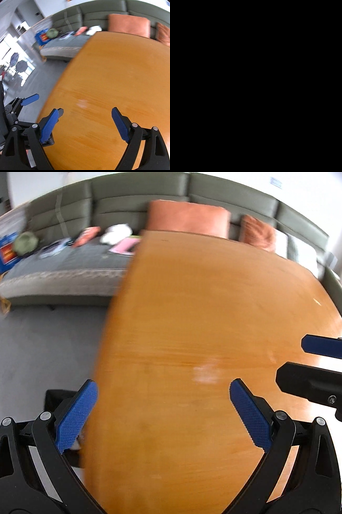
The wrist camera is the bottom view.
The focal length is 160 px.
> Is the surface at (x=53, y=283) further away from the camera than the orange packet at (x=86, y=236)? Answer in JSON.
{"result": false}
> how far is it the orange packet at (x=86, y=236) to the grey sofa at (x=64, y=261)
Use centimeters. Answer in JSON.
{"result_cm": 29.1}
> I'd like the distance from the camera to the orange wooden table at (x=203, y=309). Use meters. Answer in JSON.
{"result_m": 0.274}
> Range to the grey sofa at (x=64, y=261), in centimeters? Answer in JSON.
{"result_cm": 76.3}
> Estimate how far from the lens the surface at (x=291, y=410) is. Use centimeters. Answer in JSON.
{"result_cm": 18.9}
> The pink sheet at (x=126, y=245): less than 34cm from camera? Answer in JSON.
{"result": false}
